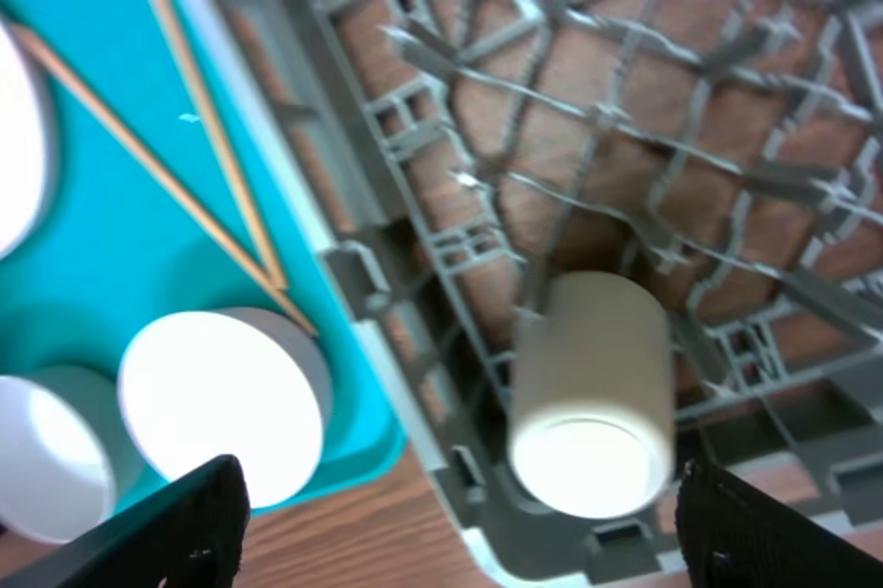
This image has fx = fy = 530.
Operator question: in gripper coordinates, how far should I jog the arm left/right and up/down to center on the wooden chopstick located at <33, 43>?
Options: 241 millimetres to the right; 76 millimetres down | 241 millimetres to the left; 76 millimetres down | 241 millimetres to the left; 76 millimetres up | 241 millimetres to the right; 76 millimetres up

241 millimetres to the left; 76 millimetres up

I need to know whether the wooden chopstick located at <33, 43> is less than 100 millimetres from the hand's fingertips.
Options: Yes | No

No

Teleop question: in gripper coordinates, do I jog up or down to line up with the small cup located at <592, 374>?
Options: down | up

down

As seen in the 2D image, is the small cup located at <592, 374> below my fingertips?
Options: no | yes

no

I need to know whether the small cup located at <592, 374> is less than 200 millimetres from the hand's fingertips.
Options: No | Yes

Yes

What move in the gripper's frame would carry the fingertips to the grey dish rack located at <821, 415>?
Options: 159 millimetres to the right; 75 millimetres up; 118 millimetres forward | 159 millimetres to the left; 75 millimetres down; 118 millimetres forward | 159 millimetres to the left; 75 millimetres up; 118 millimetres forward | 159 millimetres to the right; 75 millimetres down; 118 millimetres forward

159 millimetres to the right; 75 millimetres down; 118 millimetres forward

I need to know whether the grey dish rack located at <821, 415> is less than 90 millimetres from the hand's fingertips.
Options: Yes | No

No

